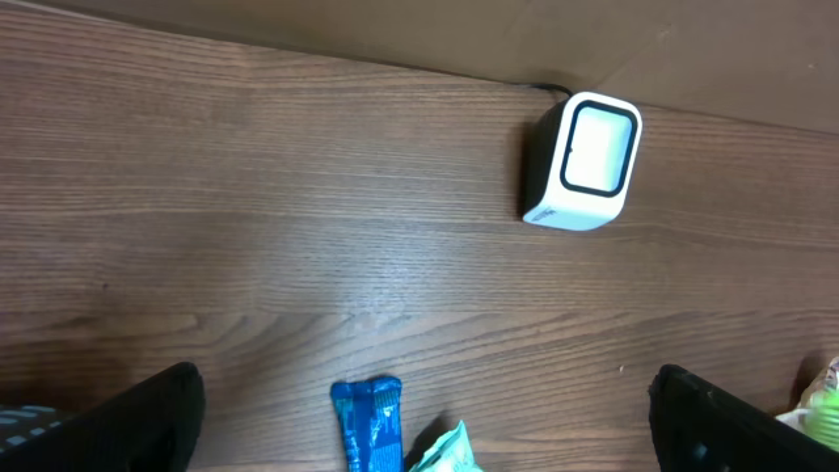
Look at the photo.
Input: Would you say the green packet at (x=450, y=447) is less than 22 in from the gripper's fingertips? Answer in JSON.
Output: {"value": true}
Input: Compute the x-y correction (end-effector frame, no approach) needed to point the gripper at the glossy blue packet at (x=365, y=400). [inches] Answer in JSON. Count right and up as positive.
Output: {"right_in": -2.0, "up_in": -8.6}
Input: Along the gripper's forward direction, how far do the fingertips have left to the glossy blue packet at (x=365, y=400) in inches? Answer in JSON.
Output: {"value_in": 7.8}
